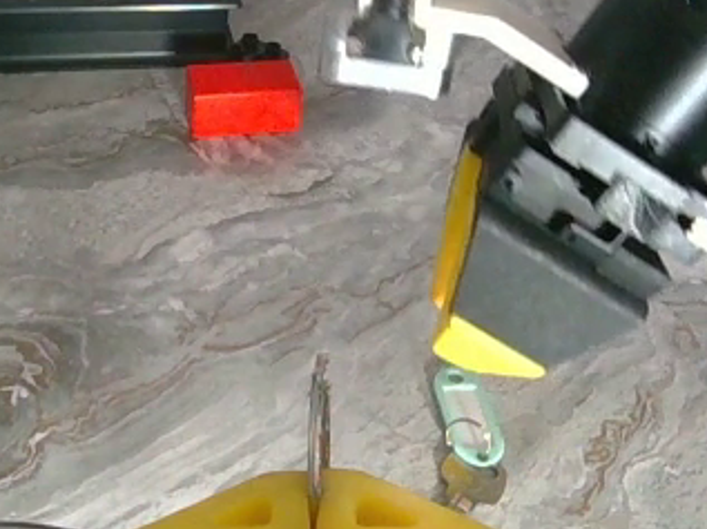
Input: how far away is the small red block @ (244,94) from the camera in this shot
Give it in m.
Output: 0.468
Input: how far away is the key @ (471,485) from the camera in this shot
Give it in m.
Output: 0.338
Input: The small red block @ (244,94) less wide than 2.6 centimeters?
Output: no
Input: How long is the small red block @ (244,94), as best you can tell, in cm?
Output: 6.2
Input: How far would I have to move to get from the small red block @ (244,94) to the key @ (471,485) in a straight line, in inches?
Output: 9.1
